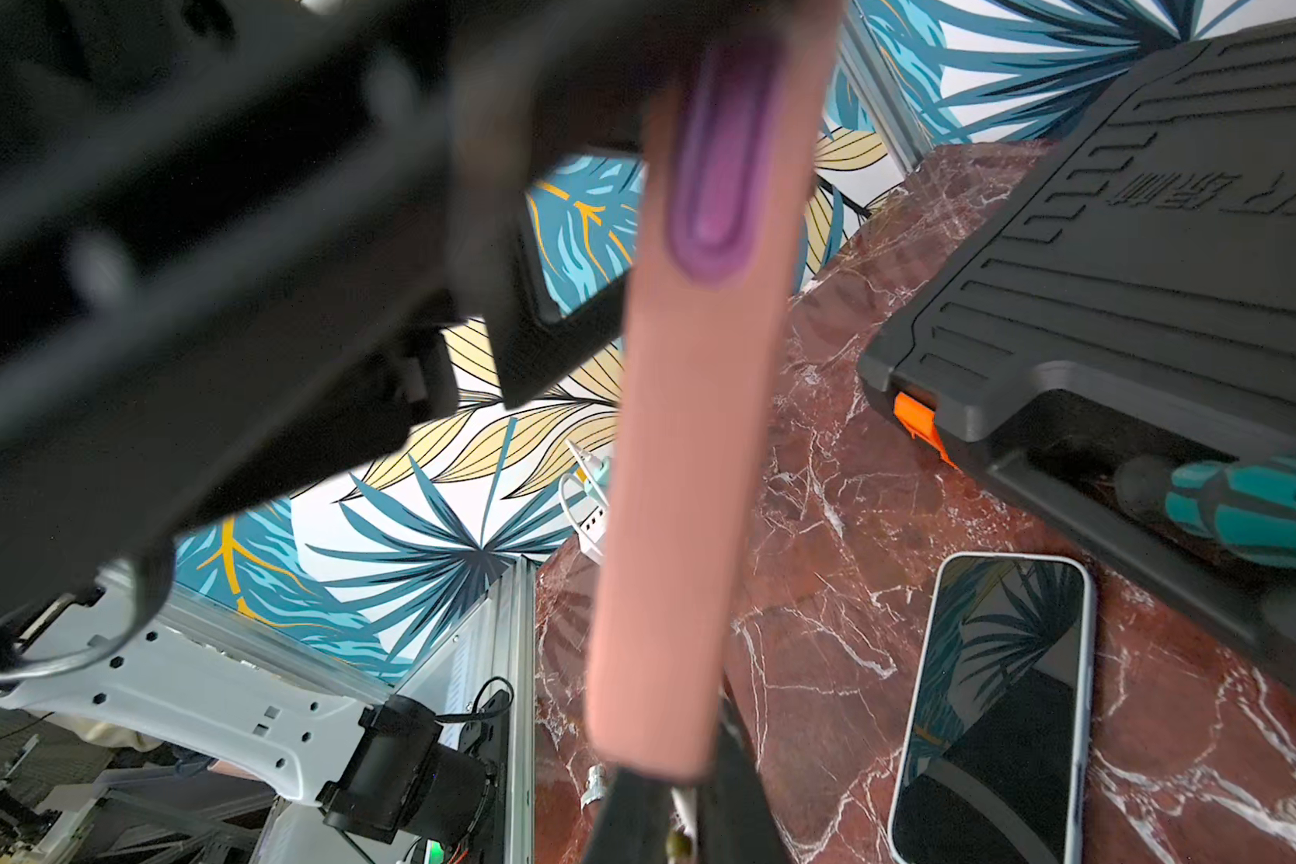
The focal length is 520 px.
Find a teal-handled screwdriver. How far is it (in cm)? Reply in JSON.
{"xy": [1280, 510], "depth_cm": 14.4}
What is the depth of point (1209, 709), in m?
0.210
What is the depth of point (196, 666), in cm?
34.0
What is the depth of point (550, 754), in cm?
46.7
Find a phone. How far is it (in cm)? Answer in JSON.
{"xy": [985, 808], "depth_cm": 23.5}
